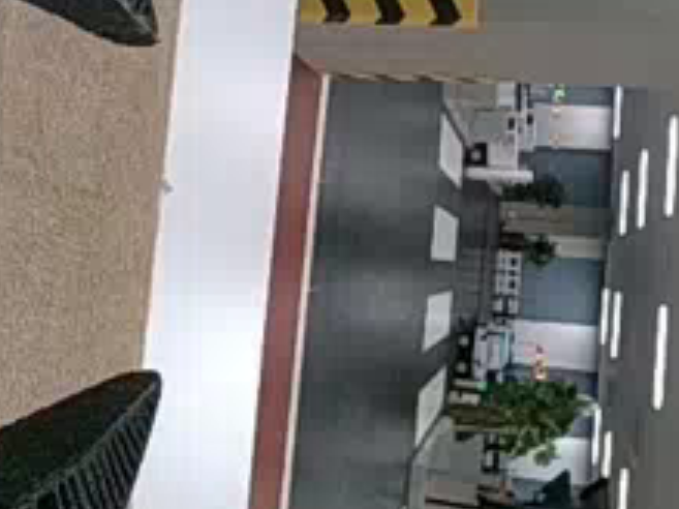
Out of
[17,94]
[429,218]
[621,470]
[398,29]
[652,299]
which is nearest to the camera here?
[17,94]

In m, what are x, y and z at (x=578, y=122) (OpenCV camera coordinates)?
(4.555, -2.505, 12.246)

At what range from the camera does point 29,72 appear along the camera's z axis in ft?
1.027

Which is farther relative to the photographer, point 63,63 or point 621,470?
point 621,470

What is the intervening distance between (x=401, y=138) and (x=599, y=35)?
2919 mm

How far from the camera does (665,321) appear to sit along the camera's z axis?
7853 millimetres

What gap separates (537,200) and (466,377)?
5.379m

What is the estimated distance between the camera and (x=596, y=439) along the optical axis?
11.316 metres

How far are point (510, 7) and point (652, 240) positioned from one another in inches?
310.85

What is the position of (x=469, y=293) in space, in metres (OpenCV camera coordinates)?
(1.928, 0.562, 9.783)

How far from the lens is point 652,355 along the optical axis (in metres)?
8.595

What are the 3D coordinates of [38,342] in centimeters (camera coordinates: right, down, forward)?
(-14.0, 4.1, 34.1)

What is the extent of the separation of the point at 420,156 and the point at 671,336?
402.7 centimetres

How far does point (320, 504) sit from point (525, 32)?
2.781m

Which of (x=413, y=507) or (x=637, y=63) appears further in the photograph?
(x=413, y=507)

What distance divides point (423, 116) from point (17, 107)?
5615 mm

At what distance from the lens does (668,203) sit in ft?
26.529

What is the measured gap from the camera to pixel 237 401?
60.2 centimetres

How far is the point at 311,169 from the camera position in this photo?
10.381ft

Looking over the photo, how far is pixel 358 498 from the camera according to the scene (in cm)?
463.1

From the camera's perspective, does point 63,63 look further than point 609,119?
No

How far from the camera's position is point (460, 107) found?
7.204 metres

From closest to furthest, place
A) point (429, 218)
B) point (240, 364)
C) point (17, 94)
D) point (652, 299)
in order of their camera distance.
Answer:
point (17, 94) → point (240, 364) → point (429, 218) → point (652, 299)
